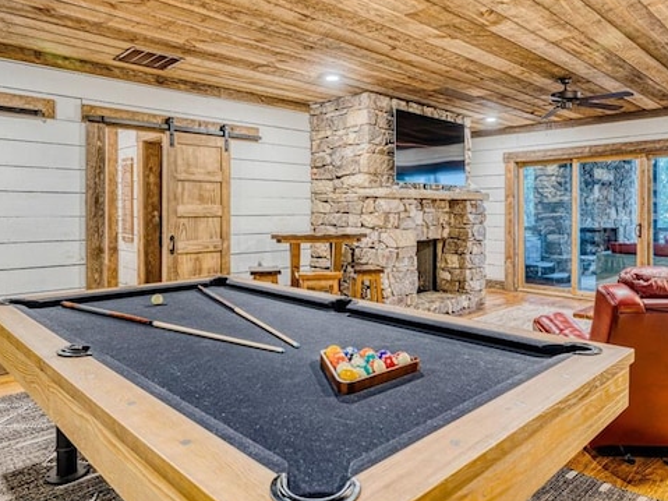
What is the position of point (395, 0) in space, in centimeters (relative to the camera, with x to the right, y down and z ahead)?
(35, -144, 284)

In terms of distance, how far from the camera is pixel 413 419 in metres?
1.09

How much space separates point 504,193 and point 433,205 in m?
1.97

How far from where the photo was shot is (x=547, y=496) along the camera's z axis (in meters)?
2.17

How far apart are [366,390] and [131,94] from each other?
13.2 feet

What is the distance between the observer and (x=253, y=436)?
1020mm

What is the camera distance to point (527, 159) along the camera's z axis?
23.5 feet

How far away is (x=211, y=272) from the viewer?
5.03 m

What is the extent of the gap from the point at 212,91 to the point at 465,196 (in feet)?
10.1

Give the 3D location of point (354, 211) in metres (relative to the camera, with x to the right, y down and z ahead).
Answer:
(0.22, -0.41, 5.19)

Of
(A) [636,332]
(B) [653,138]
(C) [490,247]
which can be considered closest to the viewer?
(A) [636,332]

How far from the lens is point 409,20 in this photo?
3.14 metres

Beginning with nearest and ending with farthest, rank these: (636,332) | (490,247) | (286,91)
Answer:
(636,332), (286,91), (490,247)

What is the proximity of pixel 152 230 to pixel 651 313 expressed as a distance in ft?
18.7

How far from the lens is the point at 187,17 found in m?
3.15

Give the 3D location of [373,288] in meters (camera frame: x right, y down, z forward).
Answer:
(0.37, 0.35, 4.77)

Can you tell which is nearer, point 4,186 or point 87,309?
point 87,309

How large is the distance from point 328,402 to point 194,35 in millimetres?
3089

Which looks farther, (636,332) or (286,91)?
(286,91)

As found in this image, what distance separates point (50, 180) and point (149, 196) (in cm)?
233

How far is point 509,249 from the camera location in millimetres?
7440

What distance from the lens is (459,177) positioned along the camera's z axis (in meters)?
6.04

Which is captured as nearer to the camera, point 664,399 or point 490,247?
point 664,399
